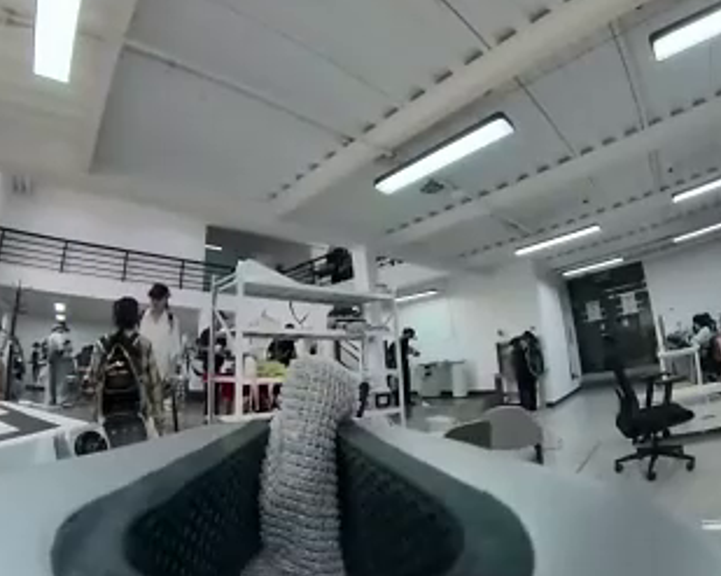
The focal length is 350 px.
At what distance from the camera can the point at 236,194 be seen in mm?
3619

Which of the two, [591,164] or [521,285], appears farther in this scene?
[521,285]

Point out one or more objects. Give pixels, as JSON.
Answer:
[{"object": "grey waffle-knit cloth", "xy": [304, 472]}]

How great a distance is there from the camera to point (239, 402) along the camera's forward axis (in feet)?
8.500

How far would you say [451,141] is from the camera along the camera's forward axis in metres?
2.398

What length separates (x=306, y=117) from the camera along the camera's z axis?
249.5 cm

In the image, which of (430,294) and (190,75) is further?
(430,294)

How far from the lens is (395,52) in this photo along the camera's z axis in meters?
1.945

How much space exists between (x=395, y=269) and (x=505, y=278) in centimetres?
166.1

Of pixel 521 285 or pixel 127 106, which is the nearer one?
pixel 127 106

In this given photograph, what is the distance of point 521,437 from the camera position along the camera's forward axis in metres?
2.110

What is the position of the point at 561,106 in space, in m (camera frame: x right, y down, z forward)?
(1.714, -1.450, 2.557)

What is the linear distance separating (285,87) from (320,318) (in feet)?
8.506

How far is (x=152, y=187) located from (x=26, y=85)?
1.591 meters

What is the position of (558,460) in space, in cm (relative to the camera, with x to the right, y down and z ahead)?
(194.2, 168.1, 314.2)

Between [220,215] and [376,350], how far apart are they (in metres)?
2.365

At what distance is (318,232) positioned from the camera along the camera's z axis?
4.381 metres

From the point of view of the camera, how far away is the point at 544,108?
102.18 inches
